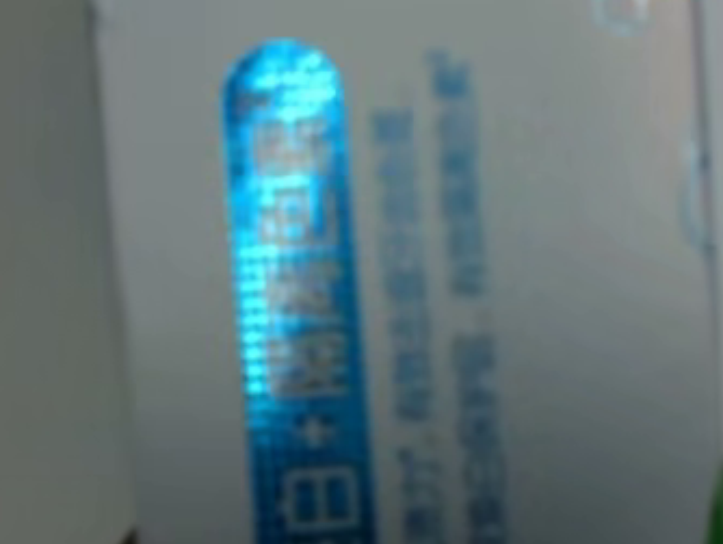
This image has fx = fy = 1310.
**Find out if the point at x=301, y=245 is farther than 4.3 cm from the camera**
yes

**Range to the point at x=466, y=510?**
8.8 cm

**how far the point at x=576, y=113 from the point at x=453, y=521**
2.8 cm

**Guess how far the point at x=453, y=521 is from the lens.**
8.8 cm

